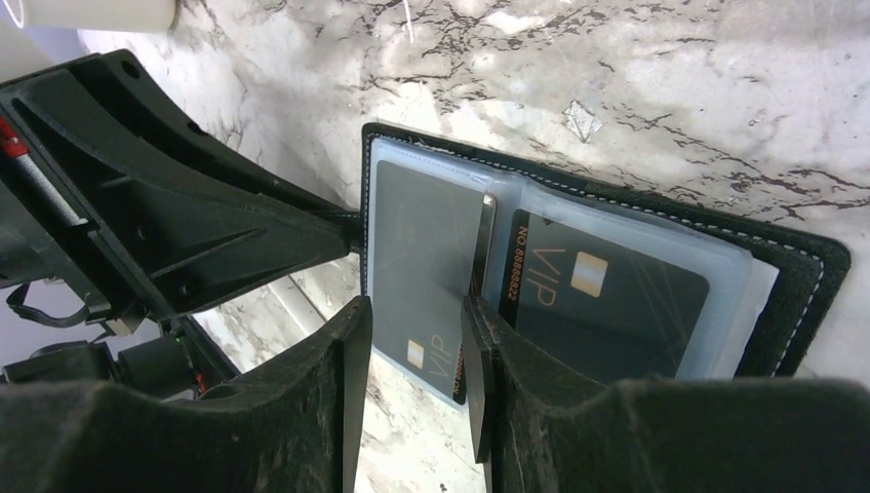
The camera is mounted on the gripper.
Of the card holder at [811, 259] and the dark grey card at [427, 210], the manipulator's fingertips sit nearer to the dark grey card.
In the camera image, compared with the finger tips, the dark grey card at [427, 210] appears higher.
